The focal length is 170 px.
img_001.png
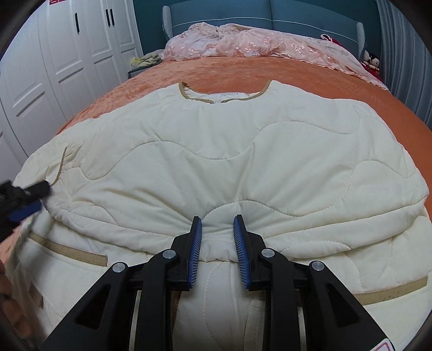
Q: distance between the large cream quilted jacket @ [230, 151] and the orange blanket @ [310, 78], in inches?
20.4 inches

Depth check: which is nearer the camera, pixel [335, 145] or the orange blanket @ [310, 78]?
pixel [335, 145]

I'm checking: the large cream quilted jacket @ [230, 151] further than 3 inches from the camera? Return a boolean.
true

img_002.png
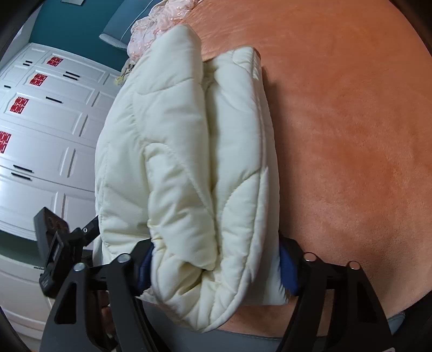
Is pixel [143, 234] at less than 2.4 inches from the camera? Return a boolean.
false

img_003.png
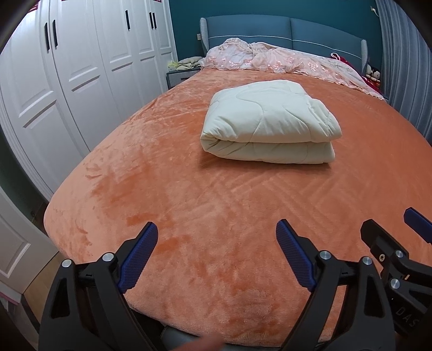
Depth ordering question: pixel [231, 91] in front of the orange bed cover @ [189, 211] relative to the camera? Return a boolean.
false

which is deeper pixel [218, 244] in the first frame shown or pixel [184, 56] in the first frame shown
pixel [184, 56] in the first frame shown

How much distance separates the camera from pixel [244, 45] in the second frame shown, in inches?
7.6 inches

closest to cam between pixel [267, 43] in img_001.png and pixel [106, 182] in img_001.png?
pixel [106, 182] in img_001.png

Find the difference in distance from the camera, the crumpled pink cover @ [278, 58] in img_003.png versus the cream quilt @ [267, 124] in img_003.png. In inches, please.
31.7 inches

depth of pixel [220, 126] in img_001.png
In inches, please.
6.1 inches

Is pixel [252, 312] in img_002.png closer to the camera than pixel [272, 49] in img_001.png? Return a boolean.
true

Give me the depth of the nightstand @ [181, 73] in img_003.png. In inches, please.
62.5 inches

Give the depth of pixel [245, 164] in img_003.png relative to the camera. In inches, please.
12.2 inches

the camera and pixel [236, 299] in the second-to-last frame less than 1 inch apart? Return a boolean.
false

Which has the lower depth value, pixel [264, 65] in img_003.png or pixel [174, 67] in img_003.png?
pixel [264, 65] in img_003.png

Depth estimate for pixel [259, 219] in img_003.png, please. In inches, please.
8.7 inches

